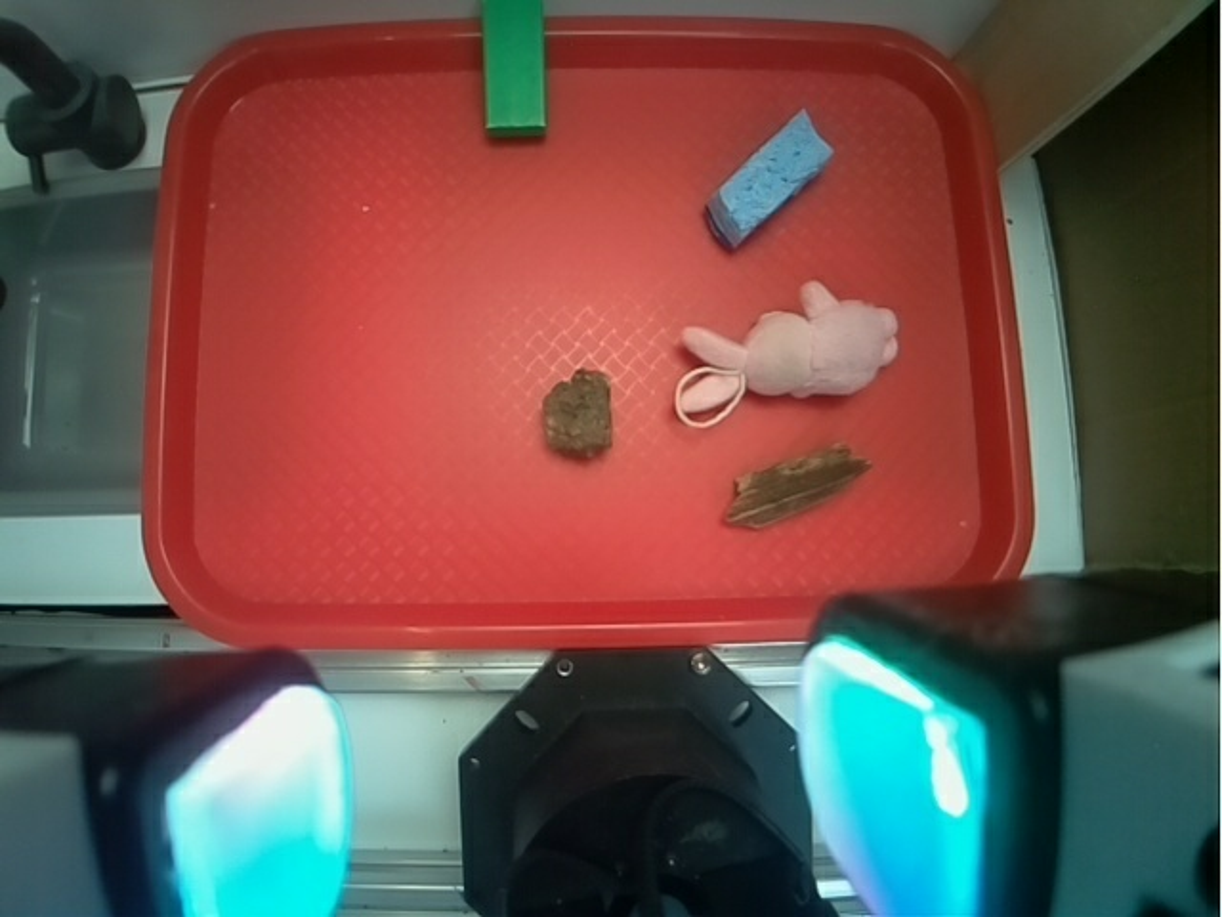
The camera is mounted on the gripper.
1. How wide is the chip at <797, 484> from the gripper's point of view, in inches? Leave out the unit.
1.0
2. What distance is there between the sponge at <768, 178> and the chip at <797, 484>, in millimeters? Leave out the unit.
138
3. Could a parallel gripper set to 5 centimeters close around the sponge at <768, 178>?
Yes
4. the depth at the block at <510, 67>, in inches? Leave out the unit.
11.3
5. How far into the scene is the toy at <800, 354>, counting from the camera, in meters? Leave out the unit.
0.260
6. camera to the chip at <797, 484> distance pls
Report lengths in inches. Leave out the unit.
11.0
